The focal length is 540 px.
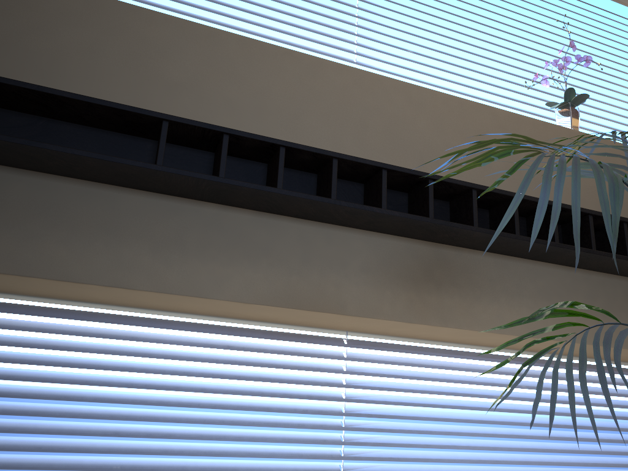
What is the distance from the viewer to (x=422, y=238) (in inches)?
91.6

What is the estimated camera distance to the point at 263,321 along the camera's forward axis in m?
2.38

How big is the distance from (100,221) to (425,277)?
1.31 metres

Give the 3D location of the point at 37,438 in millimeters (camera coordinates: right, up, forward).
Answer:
(-1012, -688, 1987)

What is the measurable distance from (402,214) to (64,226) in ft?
4.00

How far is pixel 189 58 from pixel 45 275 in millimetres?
1015

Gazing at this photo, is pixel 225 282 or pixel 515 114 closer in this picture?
pixel 225 282

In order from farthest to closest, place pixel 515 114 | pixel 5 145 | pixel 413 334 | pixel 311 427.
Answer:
pixel 515 114
pixel 413 334
pixel 311 427
pixel 5 145

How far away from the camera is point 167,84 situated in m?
2.12

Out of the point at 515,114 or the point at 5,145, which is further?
the point at 515,114

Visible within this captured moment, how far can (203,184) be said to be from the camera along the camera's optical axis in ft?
6.21

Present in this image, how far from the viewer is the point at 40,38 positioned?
78.3 inches

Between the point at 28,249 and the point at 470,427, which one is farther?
the point at 470,427

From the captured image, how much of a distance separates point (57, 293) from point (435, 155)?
1.70 meters

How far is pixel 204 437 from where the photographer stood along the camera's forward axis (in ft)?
7.07

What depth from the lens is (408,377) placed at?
254 centimetres

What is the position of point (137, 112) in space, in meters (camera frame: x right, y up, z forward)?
(-0.60, 0.46, 1.83)

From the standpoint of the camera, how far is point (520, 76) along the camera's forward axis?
11.0 feet

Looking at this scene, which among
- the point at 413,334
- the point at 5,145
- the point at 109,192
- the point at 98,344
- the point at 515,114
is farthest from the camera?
the point at 515,114

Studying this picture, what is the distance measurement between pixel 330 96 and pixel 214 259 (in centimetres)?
91

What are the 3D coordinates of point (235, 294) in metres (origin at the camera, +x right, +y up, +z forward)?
(-0.29, -0.16, 2.00)

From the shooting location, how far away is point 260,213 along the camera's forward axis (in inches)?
83.5

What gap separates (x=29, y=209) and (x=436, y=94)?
184cm
